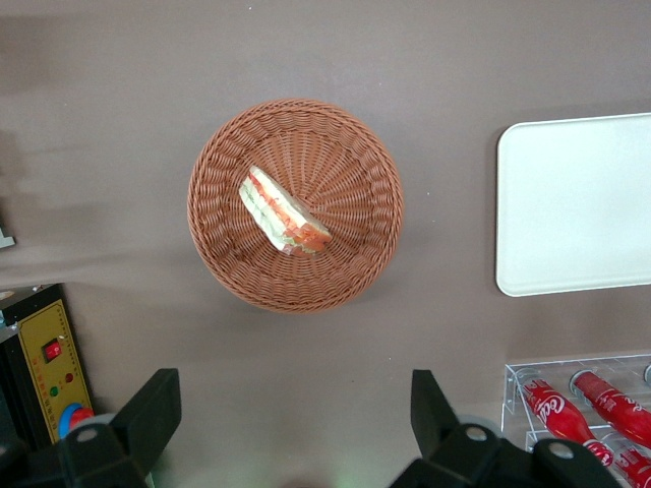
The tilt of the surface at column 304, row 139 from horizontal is 5°.
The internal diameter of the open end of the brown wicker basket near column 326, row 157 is 27.5 cm.
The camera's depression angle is 78°.
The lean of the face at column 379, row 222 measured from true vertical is 32°.
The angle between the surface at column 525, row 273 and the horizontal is 0°.
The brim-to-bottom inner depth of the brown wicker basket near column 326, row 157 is 4.7 cm.
